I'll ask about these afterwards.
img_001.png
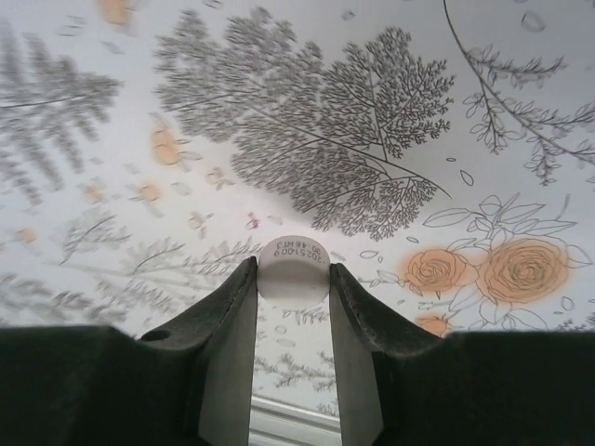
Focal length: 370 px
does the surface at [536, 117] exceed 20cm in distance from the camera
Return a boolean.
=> False
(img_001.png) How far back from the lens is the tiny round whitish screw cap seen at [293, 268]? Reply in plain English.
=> The camera sees the tiny round whitish screw cap seen at [293, 268] at a depth of 13.8cm.
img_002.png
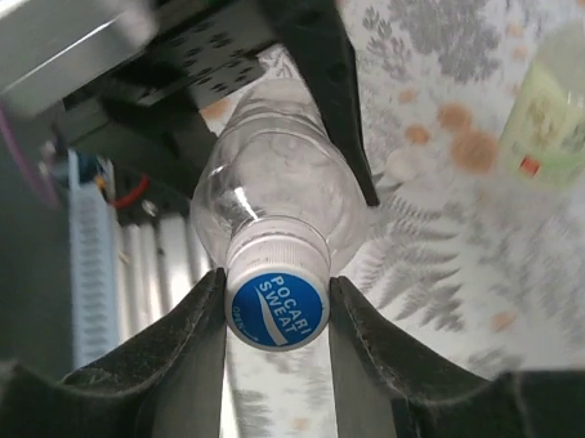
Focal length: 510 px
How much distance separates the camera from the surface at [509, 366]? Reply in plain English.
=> In camera coordinates, the surface at [509, 366] has a depth of 38.7cm.
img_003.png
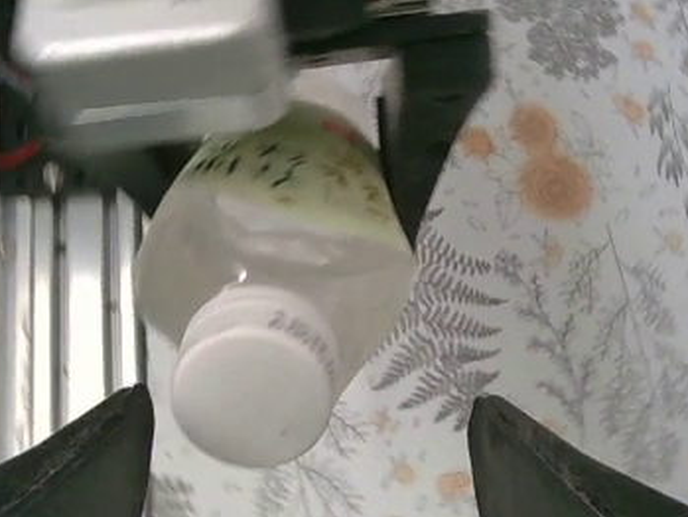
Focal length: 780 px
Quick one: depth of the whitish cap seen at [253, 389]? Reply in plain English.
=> The image puts the whitish cap seen at [253, 389] at a depth of 13.7cm.
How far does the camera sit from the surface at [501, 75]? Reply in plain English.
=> The surface at [501, 75] lies at roughly 51.6cm from the camera.
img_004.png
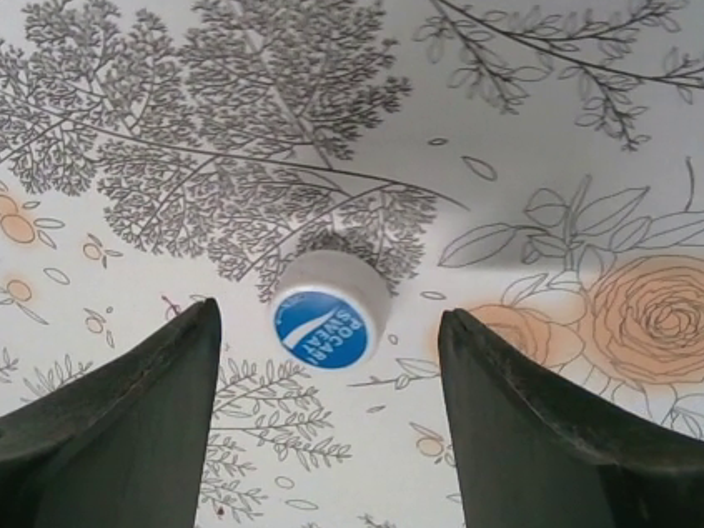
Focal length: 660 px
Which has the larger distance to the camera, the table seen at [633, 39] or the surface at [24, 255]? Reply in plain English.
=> Of the table seen at [633, 39] and the surface at [24, 255], the camera is farther from the surface at [24, 255].
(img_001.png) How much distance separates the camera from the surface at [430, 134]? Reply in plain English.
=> Along the camera's viewing axis, the surface at [430, 134] is 14.9cm out.
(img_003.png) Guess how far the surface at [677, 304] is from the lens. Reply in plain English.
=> From where the picture was taken, the surface at [677, 304] is about 46.6cm away.
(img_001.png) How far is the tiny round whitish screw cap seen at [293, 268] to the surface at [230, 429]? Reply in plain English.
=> From the tiny round whitish screw cap seen at [293, 268] to the surface at [230, 429] it is 6.7cm.
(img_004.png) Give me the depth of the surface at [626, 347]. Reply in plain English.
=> The image puts the surface at [626, 347] at a depth of 16.5cm.
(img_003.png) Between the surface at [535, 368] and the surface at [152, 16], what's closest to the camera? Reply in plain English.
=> Weighing the surface at [535, 368] against the surface at [152, 16] for camera distance, the nearer is the surface at [152, 16].
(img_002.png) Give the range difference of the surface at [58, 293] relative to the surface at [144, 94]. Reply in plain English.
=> Measured from the camera, the surface at [58, 293] sits behind the surface at [144, 94] by 27.0cm.
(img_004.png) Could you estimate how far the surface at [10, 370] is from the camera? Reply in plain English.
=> The surface at [10, 370] lies at roughly 22.7cm from the camera.
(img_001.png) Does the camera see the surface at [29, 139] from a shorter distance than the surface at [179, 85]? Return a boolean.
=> False
